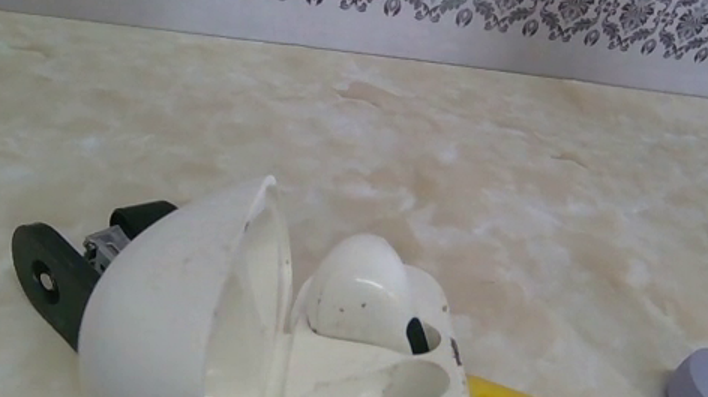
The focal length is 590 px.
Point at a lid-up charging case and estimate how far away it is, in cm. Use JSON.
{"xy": [213, 379], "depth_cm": 5.4}
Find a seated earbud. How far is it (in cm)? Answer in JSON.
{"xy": [360, 292], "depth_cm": 7.1}
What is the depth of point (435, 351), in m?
0.069
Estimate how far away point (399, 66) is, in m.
0.468
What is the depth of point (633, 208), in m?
0.400
